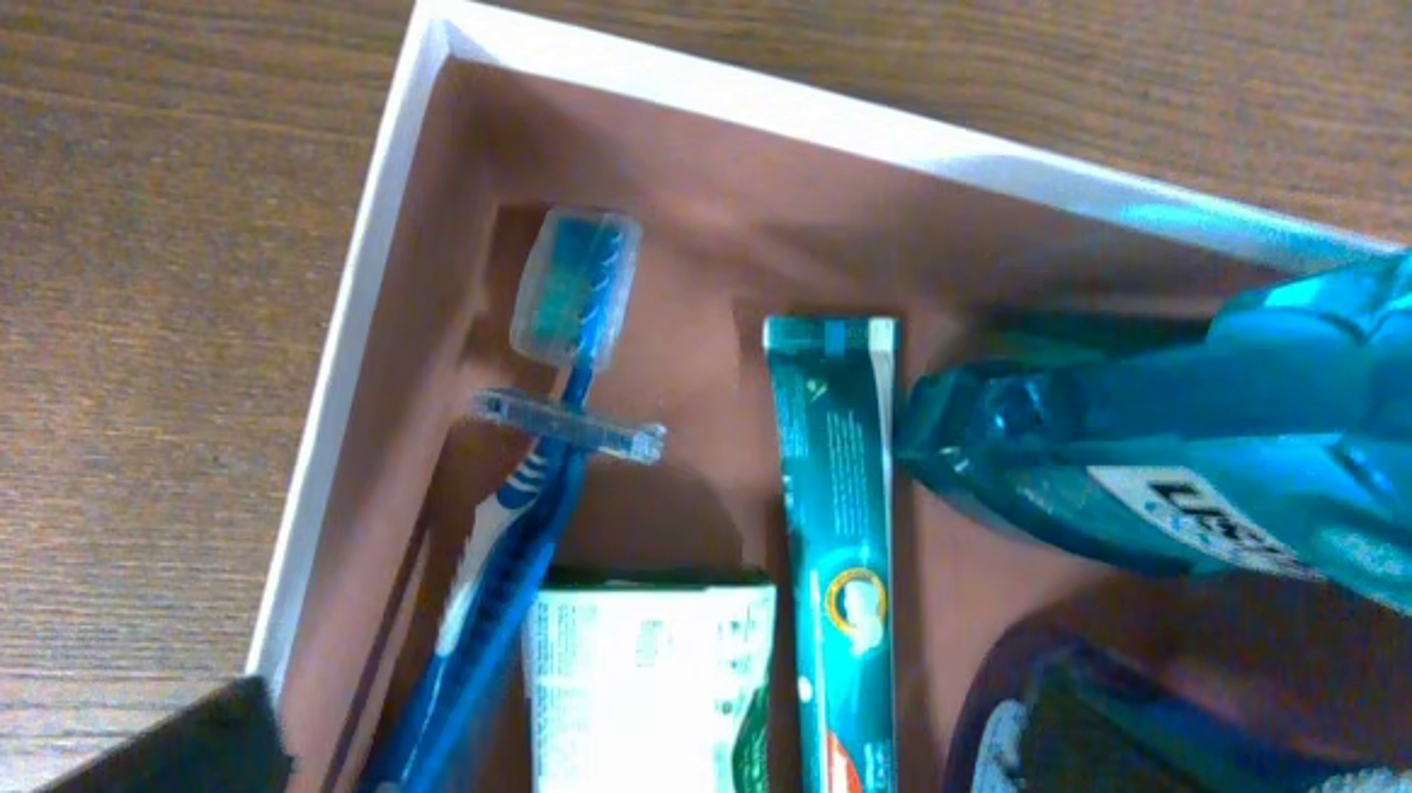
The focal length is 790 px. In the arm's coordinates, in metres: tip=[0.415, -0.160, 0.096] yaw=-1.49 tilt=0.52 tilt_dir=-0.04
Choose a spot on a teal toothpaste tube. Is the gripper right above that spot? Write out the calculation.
Teal toothpaste tube: pixel (830, 352)
Going straight down, the gripper lands at: (629, 620)
Error right in the picture ≈ 0.048 m
Error up in the picture ≈ 0.061 m
Picture right, in the arm's axes = (cos(yaw), sin(yaw)) = (cos(-1.49), sin(-1.49)) = (0.081, -0.997)
Picture up, in the arm's axes = (-sin(yaw), cos(yaw)) = (0.997, 0.081)
Move = error right * picture right + error up * picture up = 0.048 * (0.081, -0.997) + 0.061 * (0.997, 0.081) = (0.065, -0.043) m
New position = tip + move = (0.415, -0.160) + (0.065, -0.043) = (0.480, -0.203) m
Length of the move = sqrt(0.065^2 + (-0.043)^2) = 0.078 m
Lined up (within 0.02 m)? 0.078 >= 0.02, so no
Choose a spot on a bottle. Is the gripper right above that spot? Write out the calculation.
Bottle: pixel (1223, 452)
Going straight down, the gripper lands at: (629, 620)
Error right in the picture ≈ 0.070 m
Error up in the picture ≈ 0.033 m
Picture right, in the arm's axes = (cos(yaw), sin(yaw)) = (cos(-1.49), sin(-1.49)) = (0.081, -0.997)
Picture up, in the arm's axes = (-sin(yaw), cos(yaw)) = (0.997, 0.081)
Move = error right * picture right + error up * picture up = 0.070 * (0.081, -0.997) + 0.033 * (0.997, 0.081) = (0.039, -0.067) m
New position = tip + move = (0.415, -0.160) + (0.039, -0.067) = (0.454, -0.227) m
Length of the move = sqrt(0.039^2 + (-0.067)^2) = 0.078 m
Lined up (within 0.02 m)? 0.078 >= 0.02, so no
